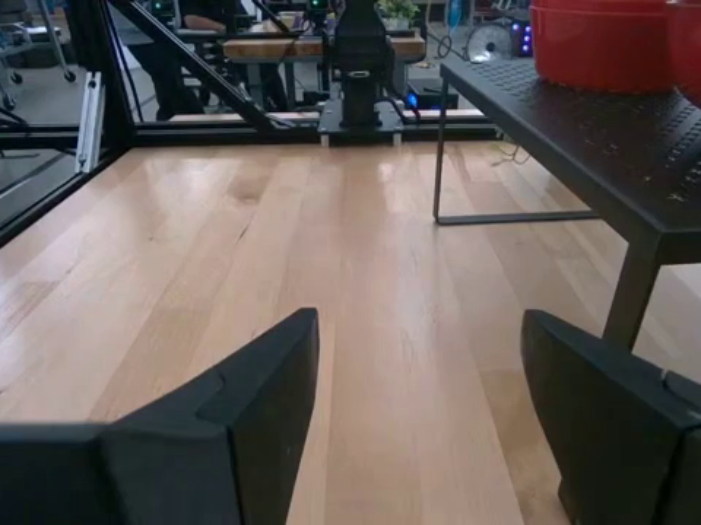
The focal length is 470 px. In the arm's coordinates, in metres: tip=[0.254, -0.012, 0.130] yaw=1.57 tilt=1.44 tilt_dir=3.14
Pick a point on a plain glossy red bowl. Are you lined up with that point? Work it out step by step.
Plain glossy red bowl: at (599, 37)
Where the gripper would land, going straight down: below the picture
Offset right in the picture ~ 0.131 m
Offset up in the picture ~ 0.237 m
Picture right, in the arm's axes = (cos(yaw), sin(yaw)) = (cos(1.57), sin(1.57)) = (0.001, 1.000)
Picture up, in the arm's axes = (-sin(yaw), cos(yaw)) = (-1.000, 0.001)
Move = offset right * picture right + offset up * picture up = 0.131 * (0.001, 1.000) + 0.237 * (-1.000, 0.001) = (-0.237, 0.131) m
New position = tip + move = (0.254, -0.012) + (-0.237, 0.131) = (0.017, 0.119) m
Length of the move = sqrt((-0.237)**2 + 0.131**2) = 0.271 m
Lined up (within 0.02 m)? 0.271 >= 0.02, so no
